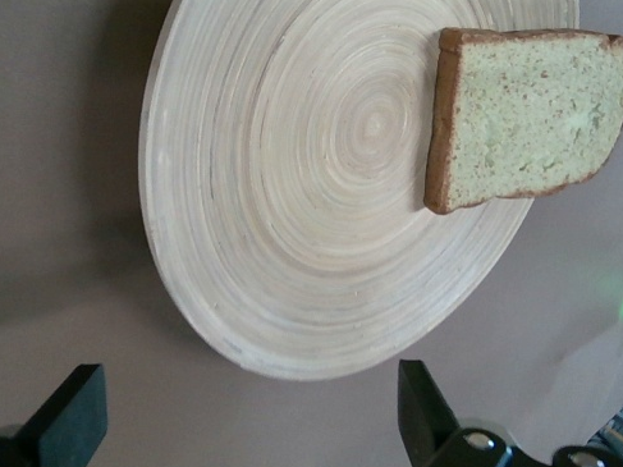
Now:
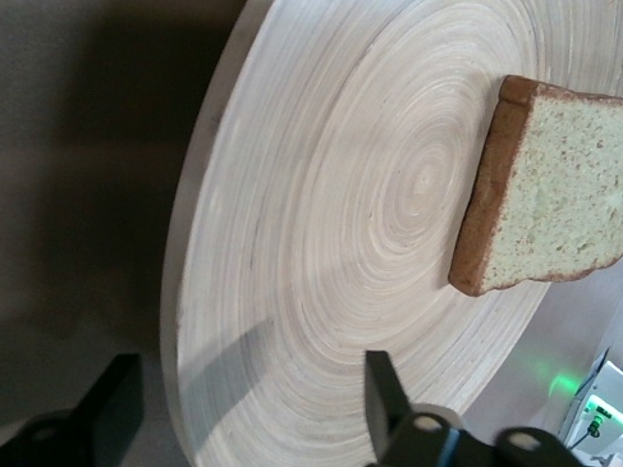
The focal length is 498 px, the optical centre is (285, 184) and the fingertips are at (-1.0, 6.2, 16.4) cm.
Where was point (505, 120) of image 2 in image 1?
[445, 67]
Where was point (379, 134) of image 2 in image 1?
[315, 96]
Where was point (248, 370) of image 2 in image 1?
[227, 267]
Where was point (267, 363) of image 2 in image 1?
[244, 264]
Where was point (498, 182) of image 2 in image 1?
[446, 118]
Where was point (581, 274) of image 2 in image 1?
[554, 189]
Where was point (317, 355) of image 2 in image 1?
[296, 261]
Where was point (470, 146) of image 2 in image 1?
[418, 92]
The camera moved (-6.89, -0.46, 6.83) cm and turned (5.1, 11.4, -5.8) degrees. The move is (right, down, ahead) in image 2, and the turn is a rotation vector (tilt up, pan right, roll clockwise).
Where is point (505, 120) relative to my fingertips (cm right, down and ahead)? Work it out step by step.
In image 1: (445, 67)
Lens distortion: small
Corrected for the turn = (445, 67) rotated by (-5.1, -11.4, 5.8) degrees = (348, 128)
Parallax in x = 348 - 505 = -157 px
Pixels from centre = 348 - 285 = 63 px
Depth = (focal length * move right - pixels from centre * move ahead) / parallax = (498 * (-6.89) - 63 * 6.83) / (-157) = (-3431.22 - 430.29) / (-157) = -3861.51 / (-157) = 24.6 cm
Right of the camera = (x - centre x) * depth / focal length = (505 - 285) * 24.6 / 498 = 10.9 cm
Down from the camera = (y - centre y) * depth / focal length = (120 - 184) * 24.6 / 498 = -3.2 cm
From the fingertips = (right, down, depth) - fingertips = (10.9, -3.2, 24.6) - (-1.0, 6.2, 16.4) = (11.9, -9.4, 8.2) cm
Between the fingers? no
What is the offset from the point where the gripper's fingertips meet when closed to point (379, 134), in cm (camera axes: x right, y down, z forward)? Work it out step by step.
In image 1: (315, 96)
Lens distortion: small
Corrected for the turn = (315, 96) rotated by (-5.1, -11.4, 5.8) degrees = (222, 139)
Parallax in x = 222 - 379 = -157 px
Pixels from centre = 222 - 285 = -63 px
Depth = (focal length * move right - pixels from centre * move ahead) / parallax = (498 * (-6.89) - (-63) * 6.83) / (-157) = (-3431.22 - (-430.29)) / (-157) = -3000.93 / (-157) = 19.1 cm
Right of the camera = (x - centre x) * depth / focal length = (379 - 285) * 19.1 / 498 = 3.6 cm
Down from the camera = (y - centre y) * depth / focal length = (134 - 184) * 19.1 / 498 = -1.9 cm
From the fingertips = (right, down, depth) - fingertips = (3.6, -1.9, 19.1) - (-1.0, 6.2, 16.4) = (4.6, -8.1, 2.7) cm
Between the fingers? no
